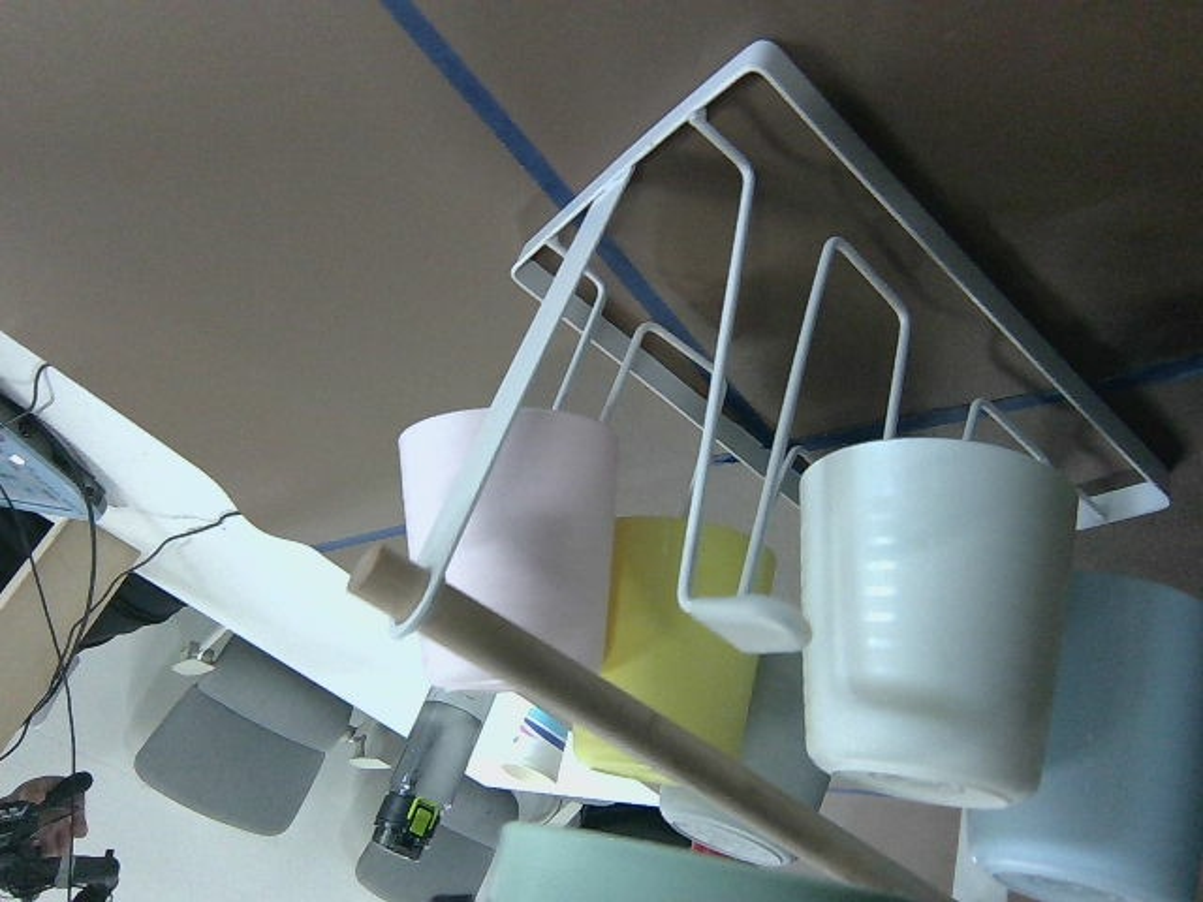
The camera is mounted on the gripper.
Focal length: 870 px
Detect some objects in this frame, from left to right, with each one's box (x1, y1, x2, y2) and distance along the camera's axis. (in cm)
1. wooden dowel: [350, 547, 949, 902]; 19.4 cm
2. white metal cup rack: [352, 41, 1169, 898]; 34.1 cm
3. white cup: [398, 410, 617, 692]; 26.3 cm
4. yellow cup: [573, 517, 774, 784]; 29.0 cm
5. white cup: [801, 438, 1077, 808]; 21.7 cm
6. light blue cup: [968, 573, 1203, 902]; 22.8 cm

